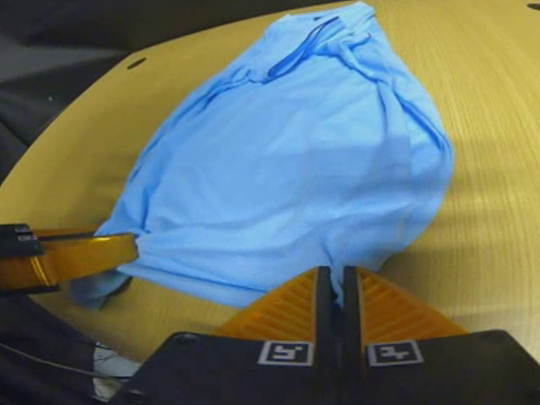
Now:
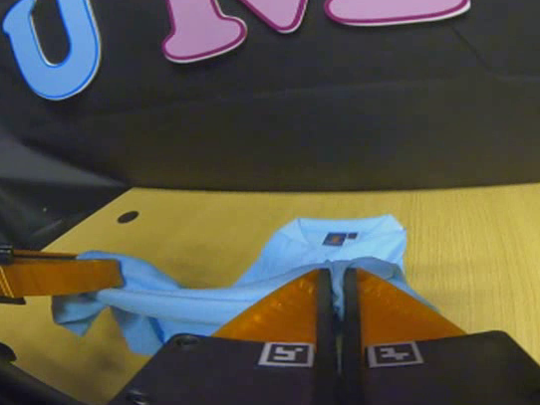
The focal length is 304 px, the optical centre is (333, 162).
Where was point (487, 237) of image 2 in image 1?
[433, 10]
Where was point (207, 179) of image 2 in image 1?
[208, 15]
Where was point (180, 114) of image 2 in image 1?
out of view
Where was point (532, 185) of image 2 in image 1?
out of view
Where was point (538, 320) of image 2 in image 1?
[483, 38]
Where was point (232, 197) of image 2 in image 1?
[229, 25]
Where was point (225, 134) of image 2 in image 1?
out of view
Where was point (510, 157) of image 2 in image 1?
out of view
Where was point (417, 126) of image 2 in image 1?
out of view
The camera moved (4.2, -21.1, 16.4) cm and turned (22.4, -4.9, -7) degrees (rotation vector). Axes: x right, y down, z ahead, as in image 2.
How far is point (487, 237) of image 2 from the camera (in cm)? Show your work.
Match in image 1: (433, 10)
Lens distortion: too large to triangulate
Depth by eye ≈ 36.0 cm
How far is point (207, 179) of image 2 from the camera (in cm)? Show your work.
Match in image 1: (208, 15)
Lens distortion: too large to triangulate
Depth by eye ≈ 56.3 cm
